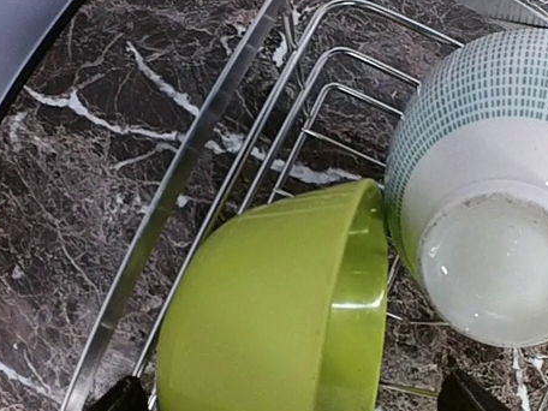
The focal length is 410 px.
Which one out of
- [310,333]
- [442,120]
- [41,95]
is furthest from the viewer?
[41,95]

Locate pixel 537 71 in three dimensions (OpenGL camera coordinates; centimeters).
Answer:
(6.7, 3.3, -8.6)

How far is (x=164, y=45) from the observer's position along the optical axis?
21.9 centimetres

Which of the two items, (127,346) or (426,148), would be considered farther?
(127,346)

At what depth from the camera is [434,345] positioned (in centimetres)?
19.6

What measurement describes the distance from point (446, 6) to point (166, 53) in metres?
0.175

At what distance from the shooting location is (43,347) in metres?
0.194

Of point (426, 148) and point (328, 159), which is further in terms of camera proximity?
point (328, 159)

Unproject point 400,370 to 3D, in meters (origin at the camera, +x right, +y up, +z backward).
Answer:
(0.064, -0.086, -0.194)

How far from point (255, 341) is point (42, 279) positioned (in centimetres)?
17.6

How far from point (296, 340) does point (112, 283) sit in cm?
15.5

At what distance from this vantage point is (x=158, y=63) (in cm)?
21.7

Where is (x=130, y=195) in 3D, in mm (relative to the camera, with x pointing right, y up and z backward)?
(-75, 5, -206)

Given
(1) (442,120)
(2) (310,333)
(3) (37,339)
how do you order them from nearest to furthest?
(2) (310,333) → (1) (442,120) → (3) (37,339)

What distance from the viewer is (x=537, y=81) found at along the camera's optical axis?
85 millimetres

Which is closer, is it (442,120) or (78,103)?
(442,120)

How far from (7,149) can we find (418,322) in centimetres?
25.1

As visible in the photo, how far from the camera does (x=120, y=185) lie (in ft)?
0.680

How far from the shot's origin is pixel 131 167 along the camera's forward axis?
0.684ft

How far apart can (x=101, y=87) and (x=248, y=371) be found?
0.643 feet

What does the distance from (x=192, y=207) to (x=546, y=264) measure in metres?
0.162

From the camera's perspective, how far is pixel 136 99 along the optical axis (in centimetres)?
21.4

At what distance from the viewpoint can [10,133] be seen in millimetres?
211
